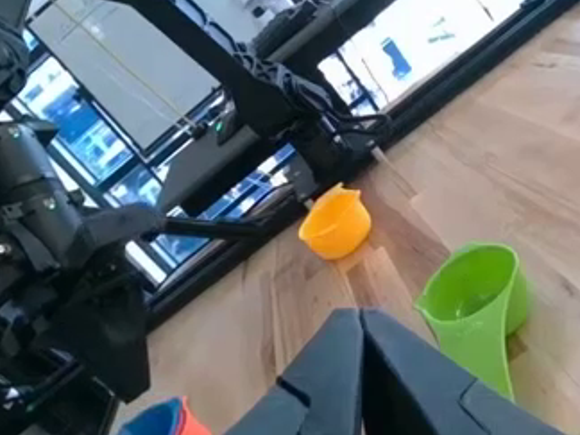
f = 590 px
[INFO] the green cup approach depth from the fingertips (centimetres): 19.2
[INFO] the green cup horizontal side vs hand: right
